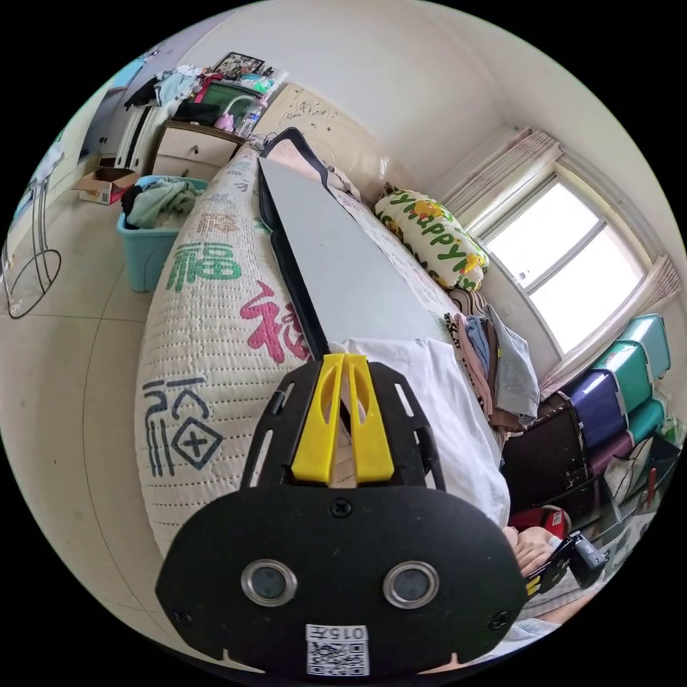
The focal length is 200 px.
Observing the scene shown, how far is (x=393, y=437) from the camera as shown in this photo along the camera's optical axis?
0.071 m

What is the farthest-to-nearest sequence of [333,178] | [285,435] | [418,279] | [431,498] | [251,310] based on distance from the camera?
[333,178] → [418,279] → [251,310] → [285,435] → [431,498]

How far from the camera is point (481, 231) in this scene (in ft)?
5.336

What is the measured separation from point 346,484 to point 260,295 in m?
0.215

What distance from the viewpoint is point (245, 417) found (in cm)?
13.6

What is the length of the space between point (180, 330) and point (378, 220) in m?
1.709

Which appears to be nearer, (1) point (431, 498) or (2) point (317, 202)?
(1) point (431, 498)

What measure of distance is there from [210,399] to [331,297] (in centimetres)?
21.3

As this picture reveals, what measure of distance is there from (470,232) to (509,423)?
1937mm

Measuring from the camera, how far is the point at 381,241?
2.938ft

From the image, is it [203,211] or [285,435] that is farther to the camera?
[203,211]

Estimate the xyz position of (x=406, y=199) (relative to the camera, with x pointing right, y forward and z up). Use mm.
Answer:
(490, 1326, 1232)

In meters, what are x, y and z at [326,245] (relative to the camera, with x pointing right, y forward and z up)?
(-0.044, 0.396, 0.225)

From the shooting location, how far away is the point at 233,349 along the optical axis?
0.161m

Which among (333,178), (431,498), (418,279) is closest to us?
(431,498)

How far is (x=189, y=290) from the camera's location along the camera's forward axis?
167 millimetres

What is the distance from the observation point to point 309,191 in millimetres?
671

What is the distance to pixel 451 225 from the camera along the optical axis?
4.166ft

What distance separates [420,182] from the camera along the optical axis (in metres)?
1.706

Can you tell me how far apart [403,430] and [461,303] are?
164.2cm

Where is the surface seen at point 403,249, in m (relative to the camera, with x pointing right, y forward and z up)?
(0.377, 1.218, 0.674)

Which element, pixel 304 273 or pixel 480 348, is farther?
pixel 480 348

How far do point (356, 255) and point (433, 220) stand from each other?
50.25 inches
